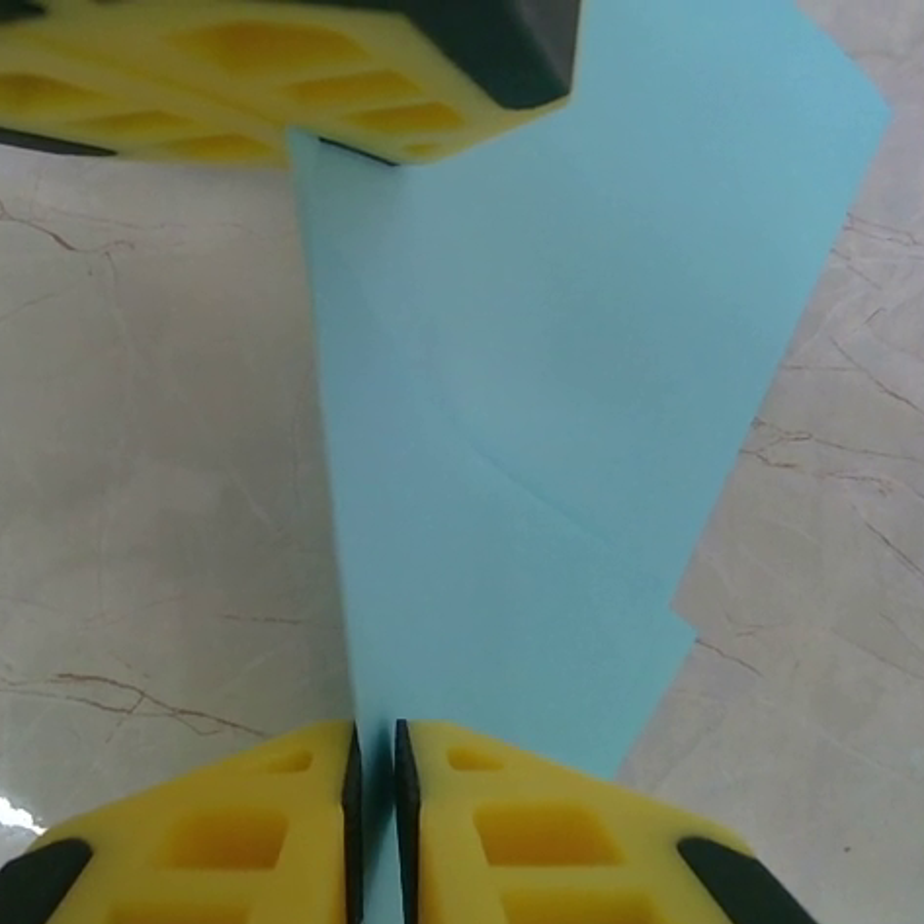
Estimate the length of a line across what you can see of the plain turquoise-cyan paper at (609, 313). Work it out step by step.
True size ≈ 11.5 cm
Edge pixels: (579, 47), (654, 705)
Size in the image = √((654 − 579)² + (705 − 47)²) = 662 px
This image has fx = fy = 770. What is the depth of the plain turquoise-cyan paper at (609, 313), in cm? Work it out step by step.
Distance = focal length × true size ÷ size in the image = 770 × 11.5 ÷ 662 = 13.4 cm
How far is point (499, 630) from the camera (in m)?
0.124
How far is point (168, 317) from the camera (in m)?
0.121
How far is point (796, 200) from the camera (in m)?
0.139
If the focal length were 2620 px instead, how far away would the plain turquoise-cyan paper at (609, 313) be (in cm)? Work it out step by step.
Distance = focal length × true size ÷ size in the image = 2620 × 11.5 ÷ 662 = 45.5 cm
